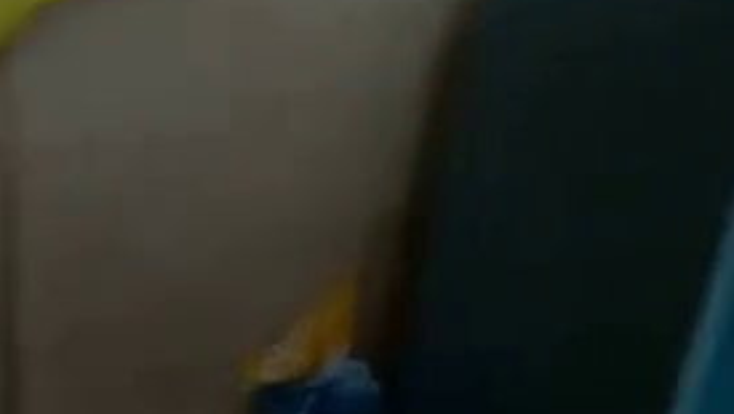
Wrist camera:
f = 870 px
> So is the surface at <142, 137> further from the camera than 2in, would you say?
Yes
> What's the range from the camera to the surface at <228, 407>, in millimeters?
~107mm
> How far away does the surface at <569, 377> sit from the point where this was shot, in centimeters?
~9.1cm
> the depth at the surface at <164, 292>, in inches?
~3.9in
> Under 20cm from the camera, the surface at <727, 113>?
Yes
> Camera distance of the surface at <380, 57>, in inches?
~4.3in
